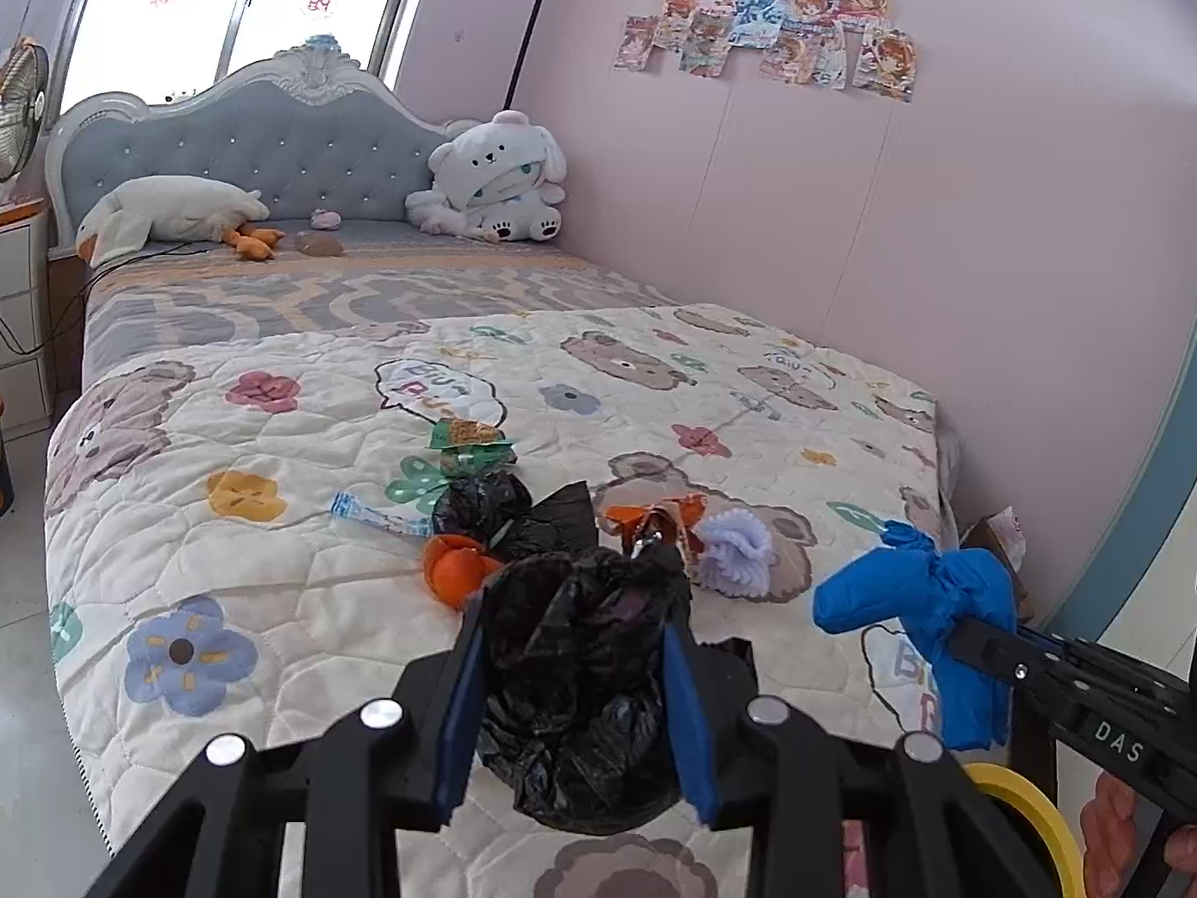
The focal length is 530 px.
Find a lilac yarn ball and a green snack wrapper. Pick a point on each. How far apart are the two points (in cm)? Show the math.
Lilac yarn ball: at (734, 546), depth ~ 39.4 cm
Green snack wrapper: at (468, 435), depth ~ 46.9 cm
Gap across the image ~ 23.7 cm
Depth gap = 46.9 - 39.4 = 7.5 cm
Total distance = sqrt(gap across the image**2 + depth gap**2) = sqrt(23.7**2 + 7.5**2) = 24.9 cm
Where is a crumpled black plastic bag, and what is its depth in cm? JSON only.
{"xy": [585, 672], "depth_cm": 10.4}
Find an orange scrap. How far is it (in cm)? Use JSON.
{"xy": [454, 570], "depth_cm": 31.3}
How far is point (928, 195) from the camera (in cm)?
119.6
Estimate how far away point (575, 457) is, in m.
0.54
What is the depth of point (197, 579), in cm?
25.7
